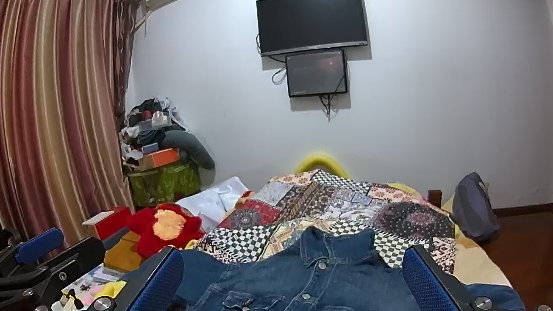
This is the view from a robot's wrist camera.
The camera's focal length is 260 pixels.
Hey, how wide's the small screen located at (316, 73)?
~1.3 ft
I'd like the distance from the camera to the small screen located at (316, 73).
~5.4 ft
